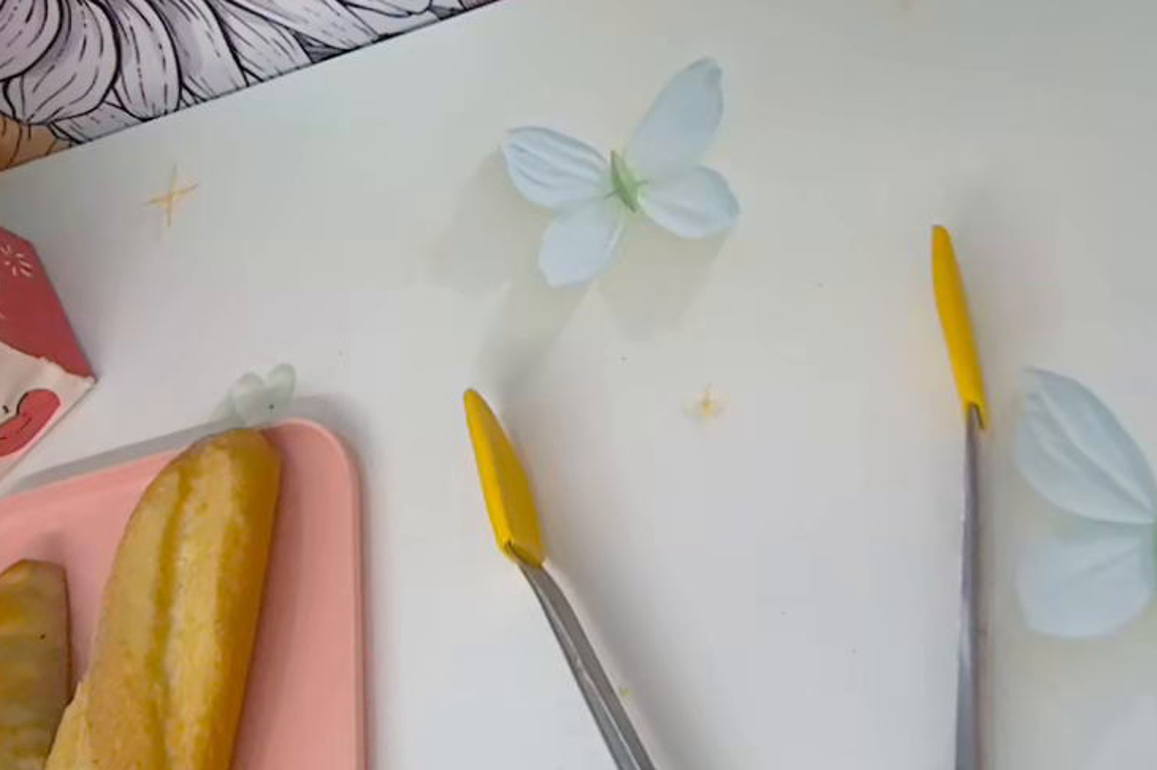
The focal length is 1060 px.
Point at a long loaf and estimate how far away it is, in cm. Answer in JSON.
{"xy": [145, 737], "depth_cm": 38.6}
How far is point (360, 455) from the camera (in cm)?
45.5
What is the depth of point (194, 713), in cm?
39.1
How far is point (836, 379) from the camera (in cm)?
39.4
